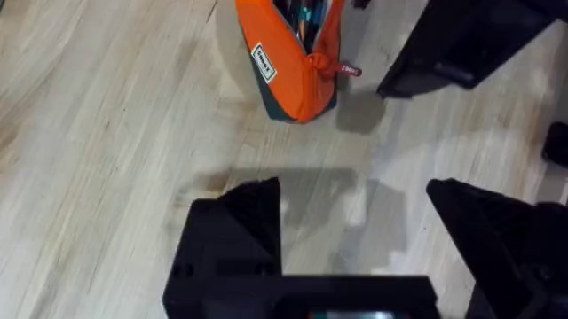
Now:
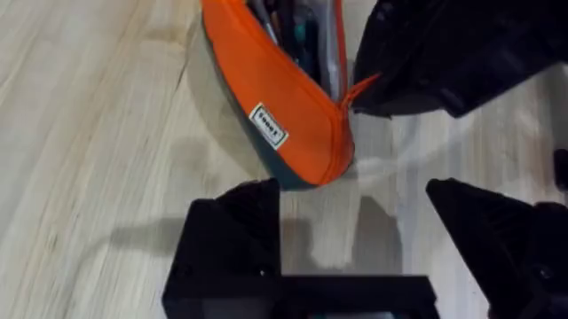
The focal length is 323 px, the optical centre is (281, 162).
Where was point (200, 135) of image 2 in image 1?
[219, 62]
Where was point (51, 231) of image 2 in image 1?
[104, 118]
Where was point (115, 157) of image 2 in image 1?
[154, 71]
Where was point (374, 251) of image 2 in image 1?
[345, 178]
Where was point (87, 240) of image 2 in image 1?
[128, 129]
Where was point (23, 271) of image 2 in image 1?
[85, 142]
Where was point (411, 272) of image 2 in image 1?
[372, 201]
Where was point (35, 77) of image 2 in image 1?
[102, 0]
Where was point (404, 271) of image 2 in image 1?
[366, 199]
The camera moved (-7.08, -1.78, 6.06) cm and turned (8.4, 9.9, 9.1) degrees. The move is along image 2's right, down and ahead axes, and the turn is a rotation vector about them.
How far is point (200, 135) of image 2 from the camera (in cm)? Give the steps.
In image 1: (219, 62)
Lens distortion: small
With the camera's turn undone = (219, 62) rotated by (-8.4, -9.9, -9.1) degrees = (150, 124)
Shift in x = 150 - 200 = -50 px
Pixels from centre = 150 - 281 = -131 px
Depth = (focal length * move right - pixels from centre * move ahead) / shift = (323 * (-7.08) - (-131) * 6.06) / (-50) = (-2286.84 - (-793.86)) / (-50) = -1492.98 / (-50) = 29.9 cm
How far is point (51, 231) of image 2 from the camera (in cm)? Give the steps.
In image 1: (104, 118)
Lens distortion: small
With the camera's turn undone = (104, 118) rotated by (-8.4, -9.9, -9.1) degrees = (22, 200)
Shift in y = 200 - 231 = -31 px
Pixels from centre = 200 - 162 = 38 px
Depth = (focal length * move down - pixels from centre * move ahead) / shift = (323 * (-1.78) - 38 * 6.06) / (-31) = (-574.94 - 230.28) / (-31) = -805.22 / (-31) = 26.0 cm
